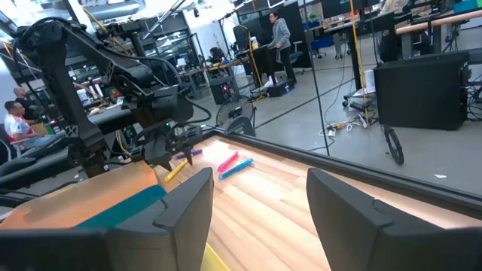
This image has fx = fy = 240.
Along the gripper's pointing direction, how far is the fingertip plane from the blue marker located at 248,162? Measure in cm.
40.0 cm.
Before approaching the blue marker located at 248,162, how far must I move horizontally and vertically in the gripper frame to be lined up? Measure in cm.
1.2 cm to the right, 19.2 cm down.
